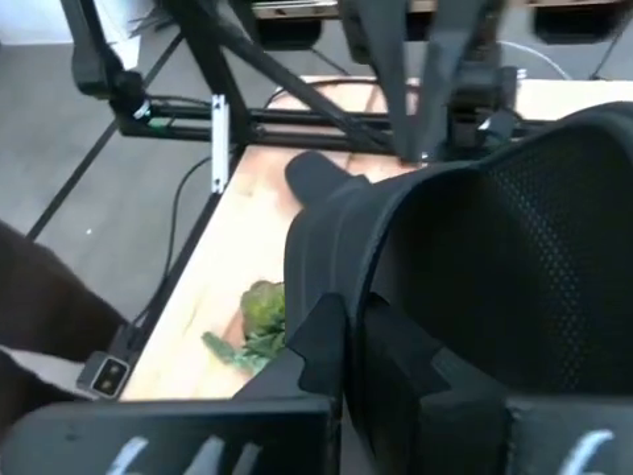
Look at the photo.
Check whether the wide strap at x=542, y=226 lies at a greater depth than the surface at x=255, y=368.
No
